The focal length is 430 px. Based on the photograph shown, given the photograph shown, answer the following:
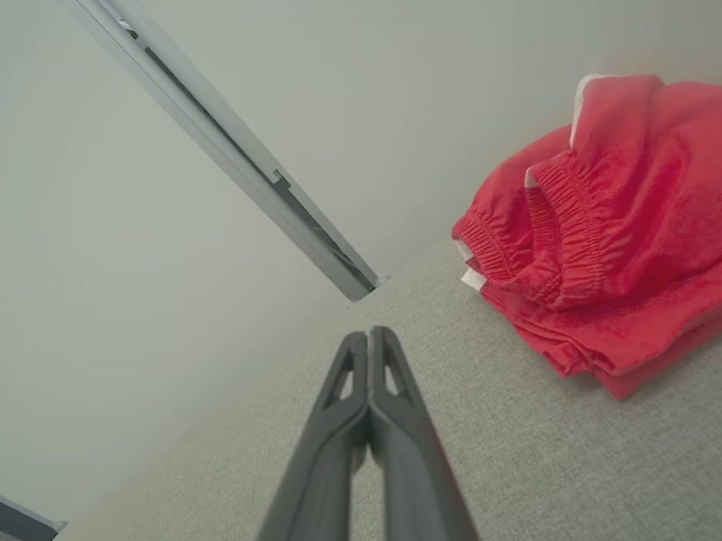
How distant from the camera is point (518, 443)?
0.683 feet

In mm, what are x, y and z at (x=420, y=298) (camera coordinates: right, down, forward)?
(51, 24, 367)

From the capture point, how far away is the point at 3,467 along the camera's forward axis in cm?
79.9

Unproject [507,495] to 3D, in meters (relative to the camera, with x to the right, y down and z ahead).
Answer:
(0.068, 0.104, 0.196)

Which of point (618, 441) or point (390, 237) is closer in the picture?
point (618, 441)

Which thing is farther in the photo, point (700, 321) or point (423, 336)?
point (423, 336)

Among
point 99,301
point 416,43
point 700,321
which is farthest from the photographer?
point 99,301

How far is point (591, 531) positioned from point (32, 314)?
761 mm

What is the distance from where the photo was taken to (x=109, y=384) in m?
0.719

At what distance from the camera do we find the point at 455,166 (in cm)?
56.3

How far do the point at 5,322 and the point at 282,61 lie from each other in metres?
0.577

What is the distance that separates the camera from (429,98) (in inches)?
20.49

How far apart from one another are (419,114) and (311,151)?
0.480 feet

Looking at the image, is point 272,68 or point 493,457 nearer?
point 493,457

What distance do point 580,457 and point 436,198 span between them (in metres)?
0.440

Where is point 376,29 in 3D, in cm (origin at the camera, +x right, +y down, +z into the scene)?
(1.7, -27.8, 48.4)

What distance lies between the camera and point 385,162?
562 millimetres

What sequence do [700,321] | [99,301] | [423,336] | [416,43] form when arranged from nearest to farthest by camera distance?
[700,321], [423,336], [416,43], [99,301]

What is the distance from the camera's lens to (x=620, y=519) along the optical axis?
0.161 m

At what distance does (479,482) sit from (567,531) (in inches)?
1.85

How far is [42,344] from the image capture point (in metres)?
0.669

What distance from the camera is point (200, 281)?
644 mm
